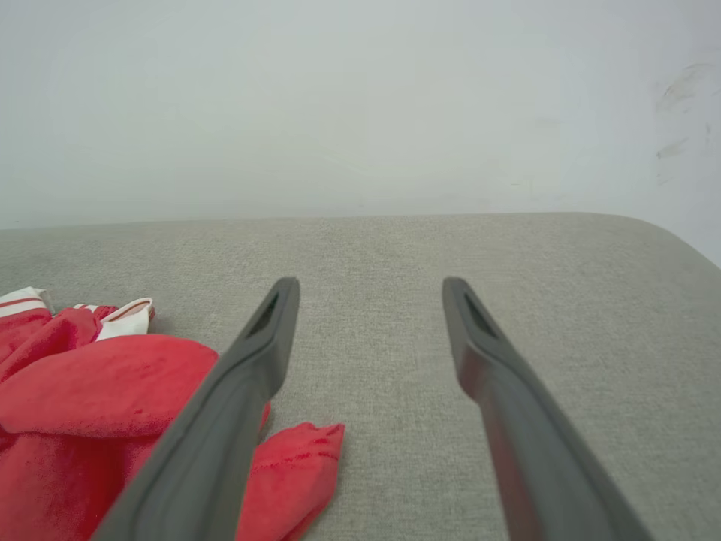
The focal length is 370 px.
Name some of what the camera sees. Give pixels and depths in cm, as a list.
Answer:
- pale wall (338, 112): 52.9 cm

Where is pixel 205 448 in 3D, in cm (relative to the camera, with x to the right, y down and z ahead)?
(-2.7, 3.1, 6.3)

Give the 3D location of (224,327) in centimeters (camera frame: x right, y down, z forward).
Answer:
(-10.4, 4.4, 28.2)

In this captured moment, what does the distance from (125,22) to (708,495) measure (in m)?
0.732

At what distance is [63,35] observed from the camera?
1.599 feet

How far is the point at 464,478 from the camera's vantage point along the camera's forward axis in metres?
0.190

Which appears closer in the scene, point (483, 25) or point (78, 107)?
point (483, 25)

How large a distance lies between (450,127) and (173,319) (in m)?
0.447

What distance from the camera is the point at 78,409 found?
153mm

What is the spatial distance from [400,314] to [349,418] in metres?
0.095

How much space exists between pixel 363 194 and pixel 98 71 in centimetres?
42.3

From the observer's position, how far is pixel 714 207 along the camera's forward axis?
22.97 inches

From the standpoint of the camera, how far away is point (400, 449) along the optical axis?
20.3 cm

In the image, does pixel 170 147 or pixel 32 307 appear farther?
pixel 170 147

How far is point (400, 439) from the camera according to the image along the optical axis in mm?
207

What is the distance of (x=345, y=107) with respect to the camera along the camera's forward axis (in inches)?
20.67

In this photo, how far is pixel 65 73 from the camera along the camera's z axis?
514 millimetres

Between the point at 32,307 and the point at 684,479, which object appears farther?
the point at 32,307
